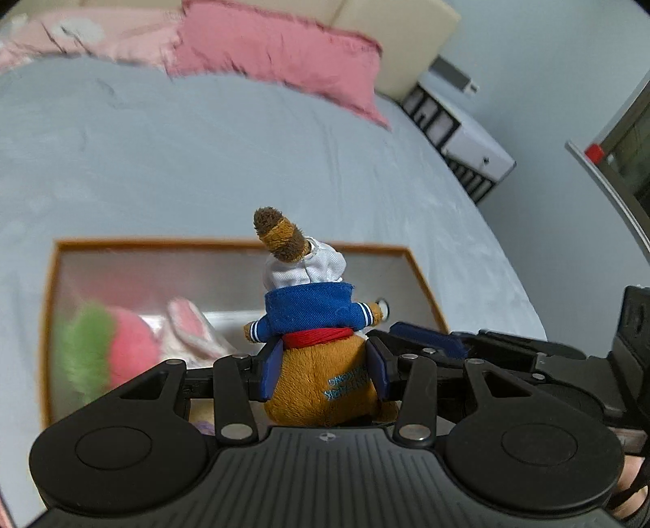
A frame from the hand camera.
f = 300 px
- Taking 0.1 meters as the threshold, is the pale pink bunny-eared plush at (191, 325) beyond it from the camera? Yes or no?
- yes
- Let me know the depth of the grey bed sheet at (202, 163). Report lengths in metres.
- approximately 0.411 meters
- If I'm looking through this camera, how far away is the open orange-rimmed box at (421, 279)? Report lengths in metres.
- approximately 0.274 meters
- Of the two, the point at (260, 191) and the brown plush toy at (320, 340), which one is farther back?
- the point at (260, 191)
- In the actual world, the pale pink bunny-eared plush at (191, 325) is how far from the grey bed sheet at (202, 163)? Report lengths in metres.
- approximately 0.302 meters
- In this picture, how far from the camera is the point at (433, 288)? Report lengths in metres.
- approximately 0.478 meters
